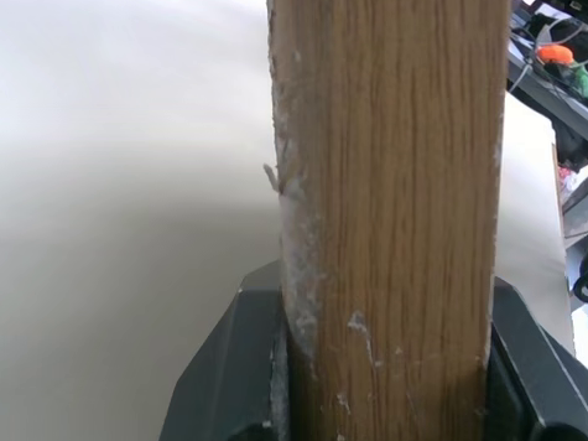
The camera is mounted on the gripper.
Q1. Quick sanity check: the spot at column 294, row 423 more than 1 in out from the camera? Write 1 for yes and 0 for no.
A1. 1

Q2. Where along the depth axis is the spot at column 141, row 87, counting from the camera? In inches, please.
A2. 8.3 in.

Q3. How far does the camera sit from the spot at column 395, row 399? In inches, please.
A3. 2.4 in.

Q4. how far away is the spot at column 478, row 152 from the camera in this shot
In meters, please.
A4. 0.059 m.

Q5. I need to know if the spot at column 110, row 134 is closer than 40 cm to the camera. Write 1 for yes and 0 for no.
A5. 1

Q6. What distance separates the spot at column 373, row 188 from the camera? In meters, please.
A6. 0.058 m.

